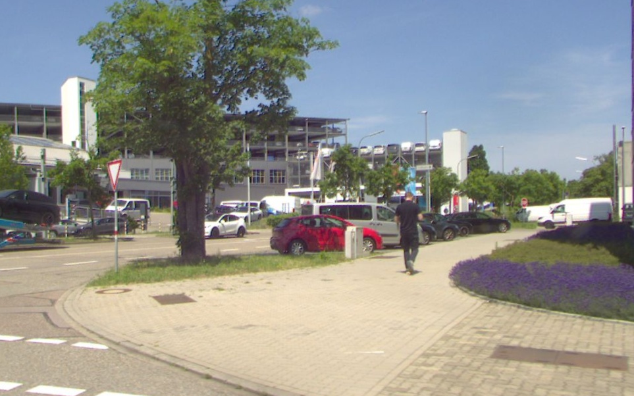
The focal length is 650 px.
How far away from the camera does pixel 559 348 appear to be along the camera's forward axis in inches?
298

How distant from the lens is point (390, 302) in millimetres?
11055

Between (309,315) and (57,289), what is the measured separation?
704cm

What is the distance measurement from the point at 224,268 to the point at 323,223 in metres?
7.21

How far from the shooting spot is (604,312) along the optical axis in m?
9.03

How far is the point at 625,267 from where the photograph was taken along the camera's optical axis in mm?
12162

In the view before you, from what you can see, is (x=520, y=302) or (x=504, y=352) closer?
(x=504, y=352)

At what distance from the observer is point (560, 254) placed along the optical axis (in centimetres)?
1585

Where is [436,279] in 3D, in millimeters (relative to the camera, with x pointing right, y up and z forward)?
(2481, -1657, 14096)

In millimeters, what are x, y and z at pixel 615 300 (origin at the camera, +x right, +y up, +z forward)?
(3861, -1309, 9052)

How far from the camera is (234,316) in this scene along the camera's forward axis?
996cm

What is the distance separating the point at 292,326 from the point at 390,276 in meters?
6.15

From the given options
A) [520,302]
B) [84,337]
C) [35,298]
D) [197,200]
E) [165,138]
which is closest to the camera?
[84,337]

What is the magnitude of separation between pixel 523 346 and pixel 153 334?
187 inches

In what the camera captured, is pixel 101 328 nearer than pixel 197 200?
Yes

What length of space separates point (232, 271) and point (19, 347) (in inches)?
339

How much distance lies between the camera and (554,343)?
777cm

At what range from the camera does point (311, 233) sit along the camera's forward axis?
2277cm

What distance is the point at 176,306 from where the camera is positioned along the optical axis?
11037 mm

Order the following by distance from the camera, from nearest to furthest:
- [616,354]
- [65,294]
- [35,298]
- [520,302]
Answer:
[616,354] < [520,302] < [35,298] < [65,294]

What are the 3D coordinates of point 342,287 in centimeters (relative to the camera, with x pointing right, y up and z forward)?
(48, -172, 1312)

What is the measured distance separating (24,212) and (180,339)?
23.4 m

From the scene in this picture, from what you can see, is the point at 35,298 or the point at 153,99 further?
the point at 153,99
